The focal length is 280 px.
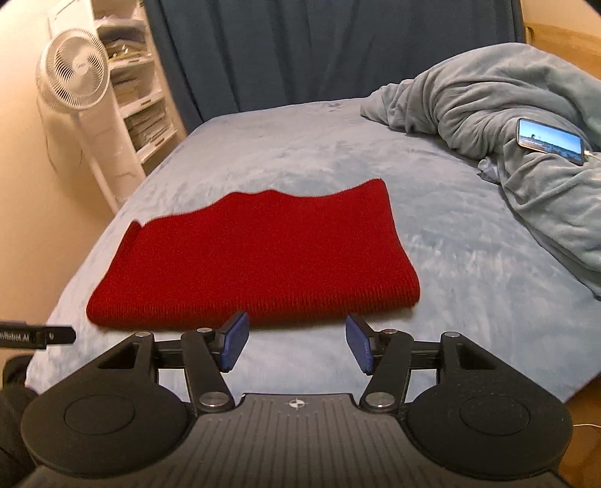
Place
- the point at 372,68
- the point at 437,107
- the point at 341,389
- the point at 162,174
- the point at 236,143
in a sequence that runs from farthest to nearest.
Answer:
the point at 372,68
the point at 236,143
the point at 162,174
the point at 437,107
the point at 341,389

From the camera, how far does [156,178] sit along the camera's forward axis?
34.09 inches

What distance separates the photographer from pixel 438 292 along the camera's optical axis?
1.190ft

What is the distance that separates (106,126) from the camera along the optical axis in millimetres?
923

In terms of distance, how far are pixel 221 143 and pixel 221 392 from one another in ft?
3.721

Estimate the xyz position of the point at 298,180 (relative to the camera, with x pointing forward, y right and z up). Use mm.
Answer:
(680, -1, 177)

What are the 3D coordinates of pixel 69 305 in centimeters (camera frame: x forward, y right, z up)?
(44.3, -48.8, -11.3)

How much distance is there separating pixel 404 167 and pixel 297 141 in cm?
40.5

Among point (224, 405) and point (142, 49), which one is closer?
point (224, 405)

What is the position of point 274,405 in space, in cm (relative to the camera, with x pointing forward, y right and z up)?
(5.6, -0.5, -3.4)

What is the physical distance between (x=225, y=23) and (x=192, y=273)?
1348mm

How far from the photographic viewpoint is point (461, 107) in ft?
1.855

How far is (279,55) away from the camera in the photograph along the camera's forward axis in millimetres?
1183

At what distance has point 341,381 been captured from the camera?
0.292 meters

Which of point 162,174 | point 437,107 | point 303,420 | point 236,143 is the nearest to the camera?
point 303,420

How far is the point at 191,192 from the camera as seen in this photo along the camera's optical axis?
2.376 feet

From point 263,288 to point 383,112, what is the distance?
890 mm

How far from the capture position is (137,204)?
2.391 ft

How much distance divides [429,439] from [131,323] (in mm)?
426

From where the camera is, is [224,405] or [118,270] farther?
[118,270]

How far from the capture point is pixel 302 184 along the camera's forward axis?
25.92 inches

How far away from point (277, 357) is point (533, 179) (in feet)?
1.796

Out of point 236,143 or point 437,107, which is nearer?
point 437,107
